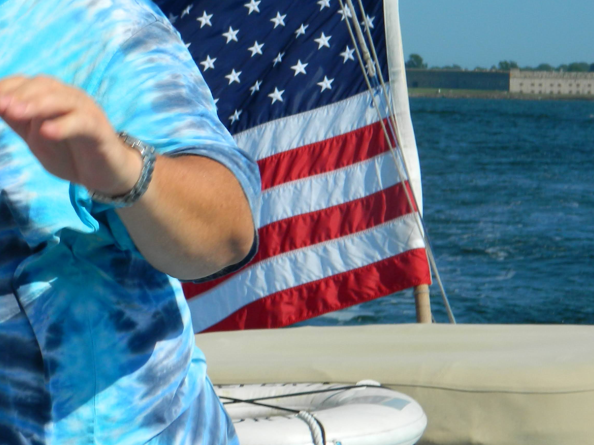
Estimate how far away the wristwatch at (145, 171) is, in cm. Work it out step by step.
Edges: (141, 140), (112, 206)
True size ≈ 7.7 cm
Size in the image = √((141 − 112)² + (206 − 140)²) = 72 px
Focal length ≈ 2250 px
Distance = focal length × true size ÷ size in the image = 2250 × 7.7 ÷ 72 = 240.6 cm
